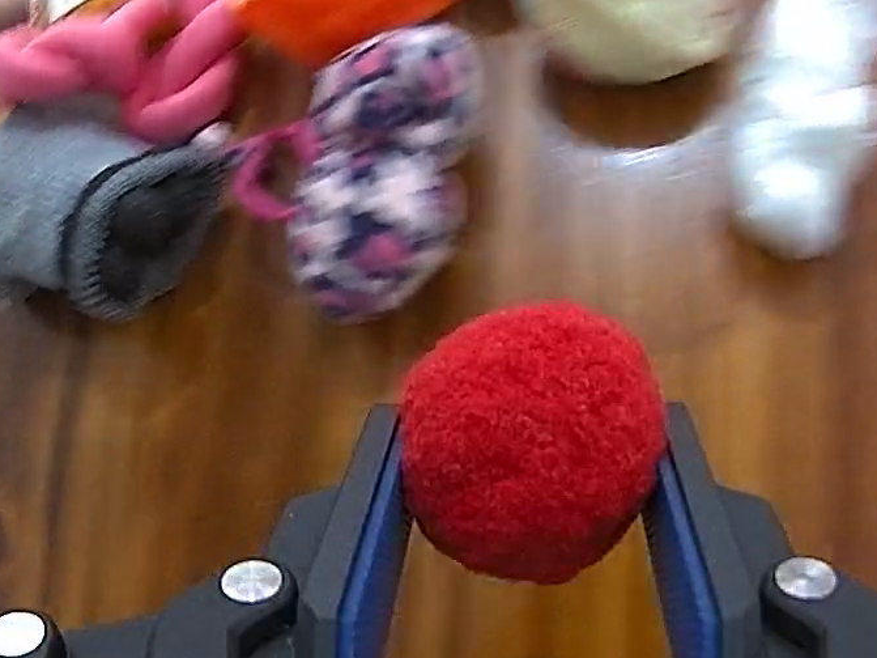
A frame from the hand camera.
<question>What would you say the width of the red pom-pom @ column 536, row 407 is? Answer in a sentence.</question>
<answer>Measured across, the red pom-pom @ column 536, row 407 comes to 1.4 inches.</answer>
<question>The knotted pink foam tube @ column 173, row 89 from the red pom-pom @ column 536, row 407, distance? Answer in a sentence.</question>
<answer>In the real scene, the knotted pink foam tube @ column 173, row 89 and the red pom-pom @ column 536, row 407 are separated by 8.4 inches, point to point.</answer>
